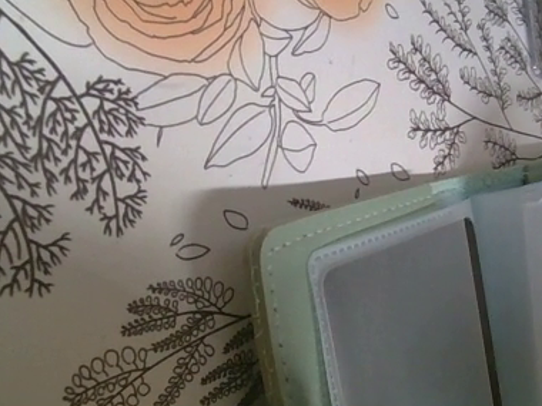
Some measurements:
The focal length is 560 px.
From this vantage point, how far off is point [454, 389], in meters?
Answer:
0.124 m
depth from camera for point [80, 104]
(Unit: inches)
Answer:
3.2 in
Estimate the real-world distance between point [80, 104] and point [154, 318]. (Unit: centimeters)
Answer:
3.4 cm
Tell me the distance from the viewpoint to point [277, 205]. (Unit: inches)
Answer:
4.1 in
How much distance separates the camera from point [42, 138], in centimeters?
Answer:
7.7 cm
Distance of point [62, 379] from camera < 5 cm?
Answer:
no
